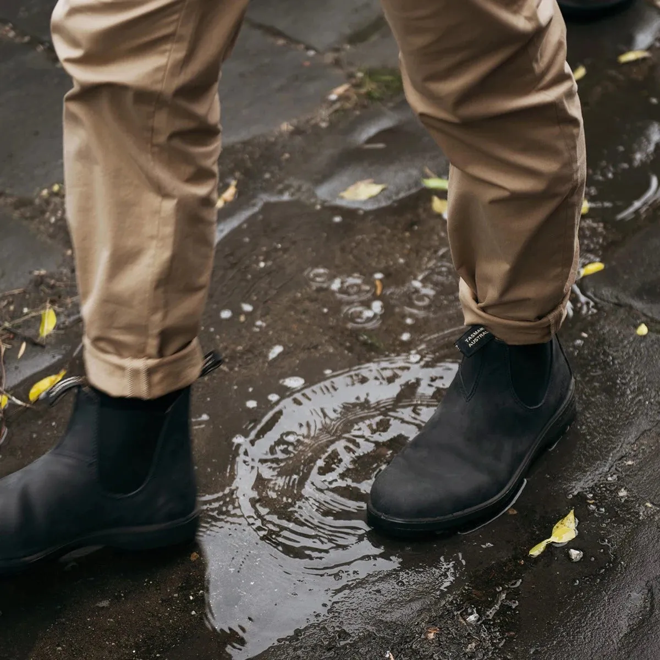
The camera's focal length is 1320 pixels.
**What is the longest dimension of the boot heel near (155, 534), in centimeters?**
About 10.8cm

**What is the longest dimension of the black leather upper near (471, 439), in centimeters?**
About 29.3cm

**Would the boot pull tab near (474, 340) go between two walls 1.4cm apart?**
No

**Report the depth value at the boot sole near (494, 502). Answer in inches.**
About 62.5in

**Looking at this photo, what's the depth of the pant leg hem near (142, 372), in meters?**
About 1.423m

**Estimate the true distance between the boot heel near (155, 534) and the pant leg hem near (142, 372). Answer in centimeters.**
About 22.9cm

